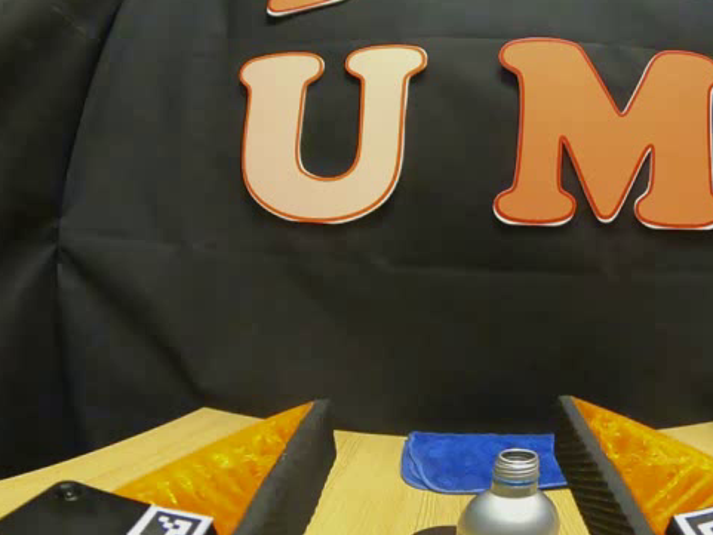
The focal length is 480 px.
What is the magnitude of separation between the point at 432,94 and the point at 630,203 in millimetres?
358

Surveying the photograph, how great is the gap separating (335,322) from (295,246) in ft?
0.47

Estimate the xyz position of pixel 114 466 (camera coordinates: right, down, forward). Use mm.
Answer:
(-333, 311, 527)

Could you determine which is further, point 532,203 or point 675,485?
point 532,203

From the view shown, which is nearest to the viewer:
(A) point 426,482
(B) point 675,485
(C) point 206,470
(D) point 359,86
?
(B) point 675,485

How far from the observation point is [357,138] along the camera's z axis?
702mm

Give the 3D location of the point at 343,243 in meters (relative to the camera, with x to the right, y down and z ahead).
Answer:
(-0.020, -0.040, 0.711)

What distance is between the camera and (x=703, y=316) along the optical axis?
0.61 meters

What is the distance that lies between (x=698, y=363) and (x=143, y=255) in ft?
3.16

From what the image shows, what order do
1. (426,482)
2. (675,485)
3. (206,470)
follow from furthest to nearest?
1. (426,482)
2. (206,470)
3. (675,485)

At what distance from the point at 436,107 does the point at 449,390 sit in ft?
1.62

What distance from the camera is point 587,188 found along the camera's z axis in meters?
0.62

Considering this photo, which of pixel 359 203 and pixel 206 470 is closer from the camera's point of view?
pixel 206 470

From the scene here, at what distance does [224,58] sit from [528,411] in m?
0.85

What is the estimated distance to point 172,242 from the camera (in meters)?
0.78

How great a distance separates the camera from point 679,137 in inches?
22.59

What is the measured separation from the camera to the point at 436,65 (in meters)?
0.66

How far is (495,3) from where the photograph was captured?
2.050 ft

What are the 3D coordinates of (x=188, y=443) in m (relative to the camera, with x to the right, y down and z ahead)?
(-0.261, 0.307, 0.646)

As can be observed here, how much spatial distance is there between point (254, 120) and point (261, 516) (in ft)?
2.39

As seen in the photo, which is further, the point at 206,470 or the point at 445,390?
the point at 445,390

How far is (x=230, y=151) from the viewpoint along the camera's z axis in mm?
745

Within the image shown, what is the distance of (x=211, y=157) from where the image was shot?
0.75 m
